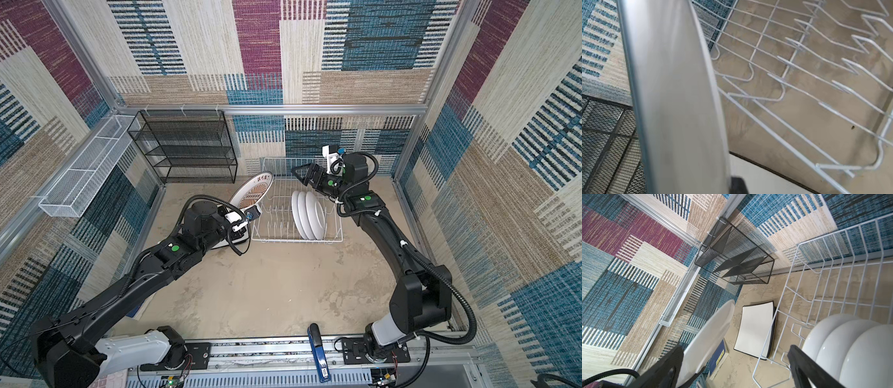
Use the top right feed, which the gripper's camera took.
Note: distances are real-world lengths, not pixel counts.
Straight-line distance, point (760, 51) to point (867, 95): 8 in.
Depth-wise, of point (760, 51) and point (867, 95), the nearer is point (867, 95).
Straight-line distance, point (823, 187) to point (808, 125): 3 in.
